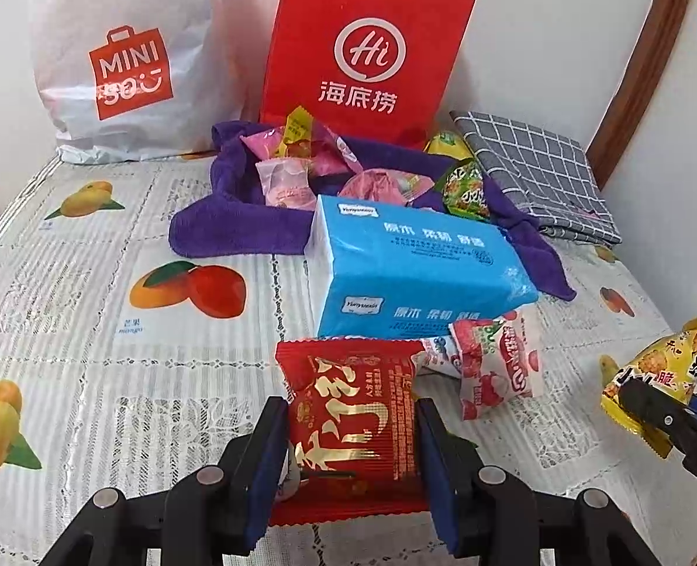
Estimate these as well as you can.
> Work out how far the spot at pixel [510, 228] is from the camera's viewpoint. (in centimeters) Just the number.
39.7
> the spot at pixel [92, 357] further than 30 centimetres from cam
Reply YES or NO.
NO
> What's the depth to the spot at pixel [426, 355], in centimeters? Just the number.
20.9
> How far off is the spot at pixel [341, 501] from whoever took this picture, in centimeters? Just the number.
8.8
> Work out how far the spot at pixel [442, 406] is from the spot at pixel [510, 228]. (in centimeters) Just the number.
27.3
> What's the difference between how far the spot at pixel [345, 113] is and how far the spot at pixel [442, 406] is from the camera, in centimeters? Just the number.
20.8
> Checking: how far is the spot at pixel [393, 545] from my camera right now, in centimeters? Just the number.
13.5
